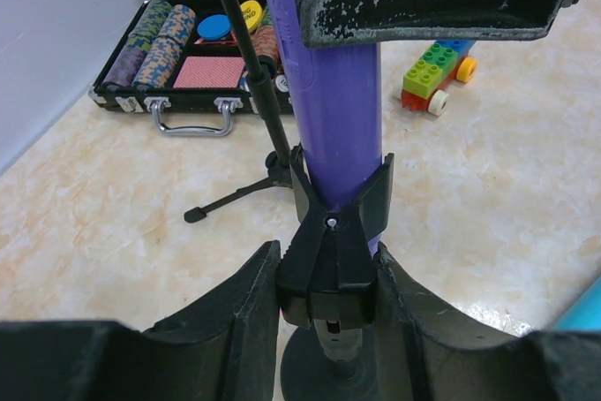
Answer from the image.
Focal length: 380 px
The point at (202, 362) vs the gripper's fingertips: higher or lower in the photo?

Lower

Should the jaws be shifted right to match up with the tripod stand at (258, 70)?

No

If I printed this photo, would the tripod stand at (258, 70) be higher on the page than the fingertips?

Yes

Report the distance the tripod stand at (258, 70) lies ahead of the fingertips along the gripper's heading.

177 millimetres

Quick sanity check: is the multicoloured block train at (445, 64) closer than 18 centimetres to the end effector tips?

No

